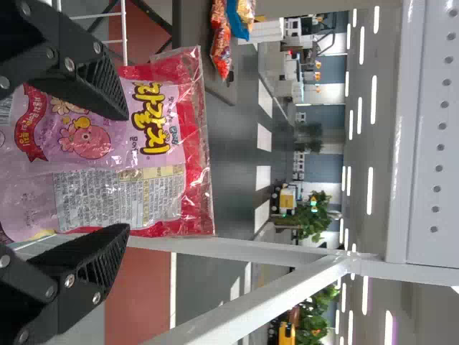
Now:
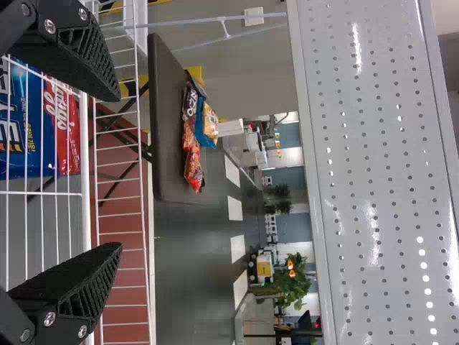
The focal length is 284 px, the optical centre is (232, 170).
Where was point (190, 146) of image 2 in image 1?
[219, 21]
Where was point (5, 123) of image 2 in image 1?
out of view
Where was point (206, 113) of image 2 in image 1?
out of view
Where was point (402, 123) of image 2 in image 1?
out of view
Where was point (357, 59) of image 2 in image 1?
out of view
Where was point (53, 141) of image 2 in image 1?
out of view
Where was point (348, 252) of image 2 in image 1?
out of view
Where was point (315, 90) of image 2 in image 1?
out of view
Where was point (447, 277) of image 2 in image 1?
out of view
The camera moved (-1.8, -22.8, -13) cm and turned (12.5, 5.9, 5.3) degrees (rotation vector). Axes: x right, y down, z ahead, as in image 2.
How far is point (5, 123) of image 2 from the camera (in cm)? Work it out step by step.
In image 1: out of view, so can't triangulate
Depth by eye ≈ 38.1 cm
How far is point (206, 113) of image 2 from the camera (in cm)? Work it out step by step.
In image 1: out of view, so can't triangulate
Depth by eye ≈ 160.1 cm
